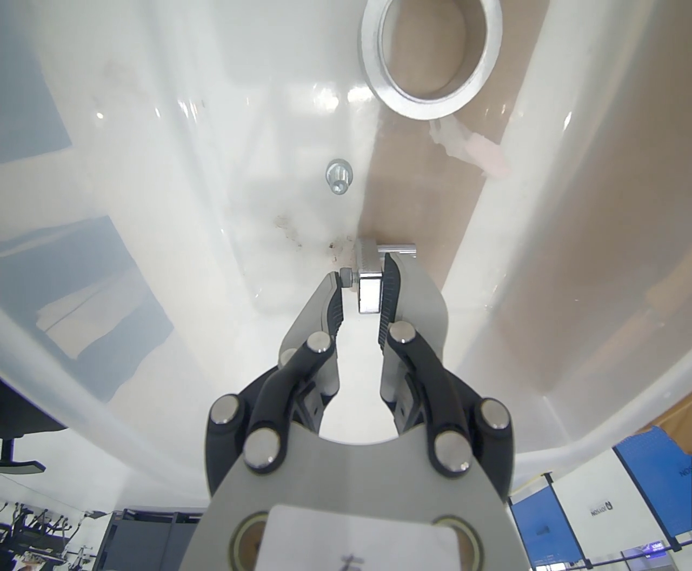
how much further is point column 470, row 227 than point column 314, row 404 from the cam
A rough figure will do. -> 7 cm
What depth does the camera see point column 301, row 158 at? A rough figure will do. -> 12 cm
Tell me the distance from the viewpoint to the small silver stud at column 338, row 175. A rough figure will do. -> 13 cm
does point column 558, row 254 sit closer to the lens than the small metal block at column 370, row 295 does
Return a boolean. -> False
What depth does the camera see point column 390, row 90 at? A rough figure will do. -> 10 cm
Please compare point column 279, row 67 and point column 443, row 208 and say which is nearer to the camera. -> Point column 279, row 67
